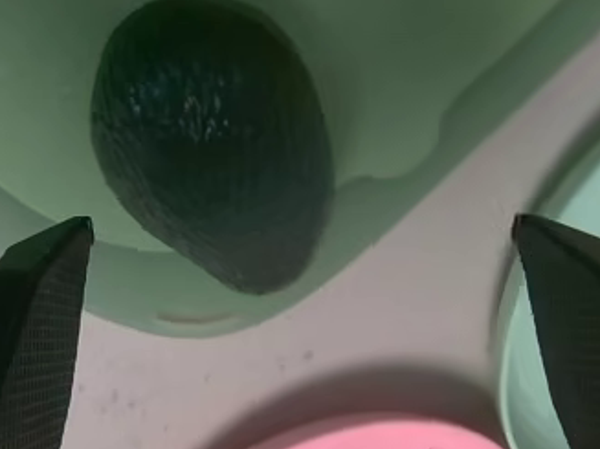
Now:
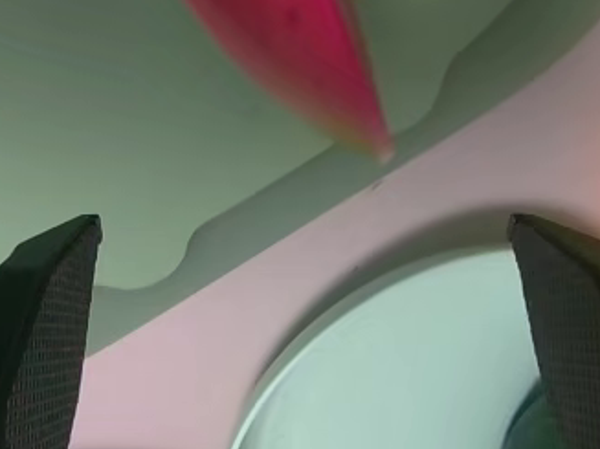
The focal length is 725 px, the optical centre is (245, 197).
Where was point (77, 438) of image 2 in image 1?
[351, 348]
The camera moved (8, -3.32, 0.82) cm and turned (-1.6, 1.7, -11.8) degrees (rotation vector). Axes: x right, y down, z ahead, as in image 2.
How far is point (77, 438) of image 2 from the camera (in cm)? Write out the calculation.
Match in image 1: (351, 348)
Lens distortion: small
Corrected for the turn = (351, 348) rotated by (1.6, -1.7, 11.8) degrees = (298, 343)
Disparity in x = 298 - 77 = 221 px
Pixels from centre = 298 - 245 = 53 px
Depth = (focal length * move right - pixels from centre * move ahead) / disparity = (725 * 8 - 53 * 0.82) / 221 = (5800 - 43.46) / 221 = 5756.54 / 221 = 26.0 cm
